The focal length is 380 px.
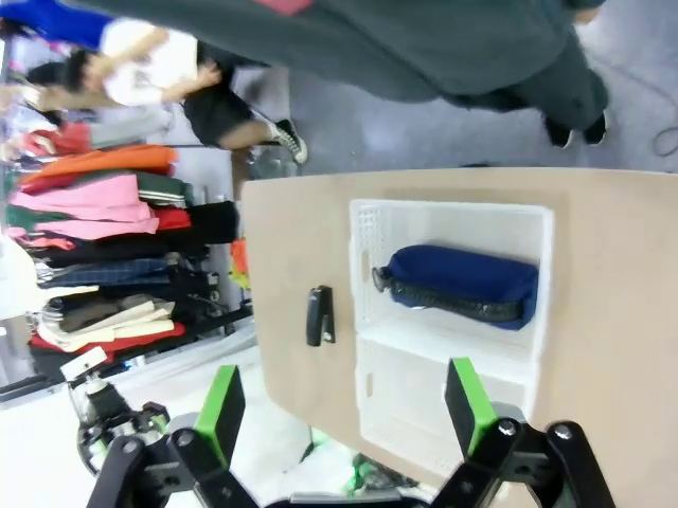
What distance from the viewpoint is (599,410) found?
40.9 centimetres

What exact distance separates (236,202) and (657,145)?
6.632ft

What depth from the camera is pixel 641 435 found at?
36.2 cm

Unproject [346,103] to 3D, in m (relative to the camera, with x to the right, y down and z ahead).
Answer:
(0.030, -0.733, 1.712)

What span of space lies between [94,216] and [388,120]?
132.3 centimetres

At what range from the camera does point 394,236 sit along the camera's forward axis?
1.985 ft

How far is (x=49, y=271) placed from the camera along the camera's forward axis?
4.403 feet

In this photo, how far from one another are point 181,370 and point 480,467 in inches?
85.09

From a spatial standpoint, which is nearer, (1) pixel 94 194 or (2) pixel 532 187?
(2) pixel 532 187

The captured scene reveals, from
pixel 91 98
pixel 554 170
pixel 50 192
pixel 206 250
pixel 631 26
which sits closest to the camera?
pixel 554 170

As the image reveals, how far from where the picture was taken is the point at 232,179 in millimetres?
2143

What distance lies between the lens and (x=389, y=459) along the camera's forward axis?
71.7 cm

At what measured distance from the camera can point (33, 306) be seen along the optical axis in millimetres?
1359

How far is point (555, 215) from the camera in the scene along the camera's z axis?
1.392 ft

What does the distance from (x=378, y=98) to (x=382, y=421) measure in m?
1.358

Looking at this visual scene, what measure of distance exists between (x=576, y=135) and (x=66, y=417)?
8.060 feet

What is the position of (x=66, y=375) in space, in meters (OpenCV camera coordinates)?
(-0.418, 0.178, 0.461)

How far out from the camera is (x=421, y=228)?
1.860ft

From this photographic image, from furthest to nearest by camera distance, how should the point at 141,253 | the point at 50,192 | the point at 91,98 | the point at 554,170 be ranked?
the point at 91,98 → the point at 141,253 → the point at 50,192 → the point at 554,170

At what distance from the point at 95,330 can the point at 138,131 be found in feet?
7.495

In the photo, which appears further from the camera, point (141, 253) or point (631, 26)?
point (141, 253)

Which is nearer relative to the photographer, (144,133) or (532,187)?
(532,187)

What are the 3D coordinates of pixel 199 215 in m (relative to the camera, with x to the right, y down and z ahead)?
(-0.735, -0.226, 1.907)
